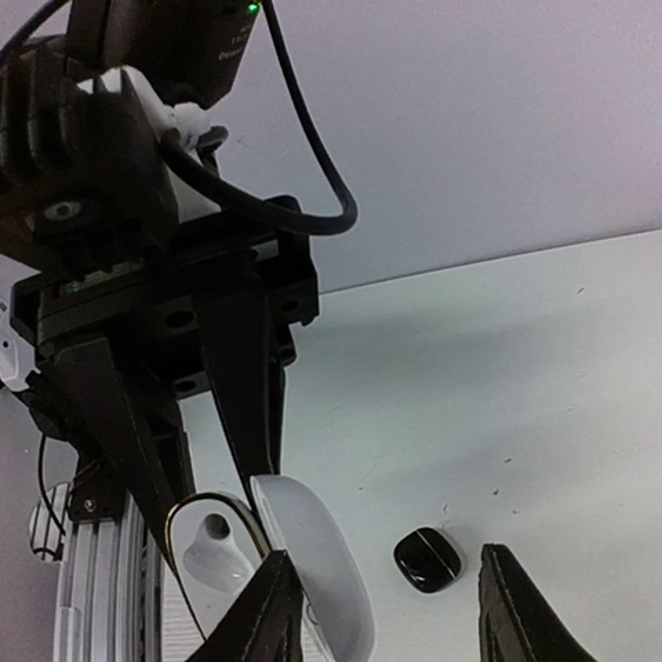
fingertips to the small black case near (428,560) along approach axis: 17 cm
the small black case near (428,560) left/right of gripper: Right
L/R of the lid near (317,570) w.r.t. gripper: Left
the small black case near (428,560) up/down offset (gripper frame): Down by 23 cm
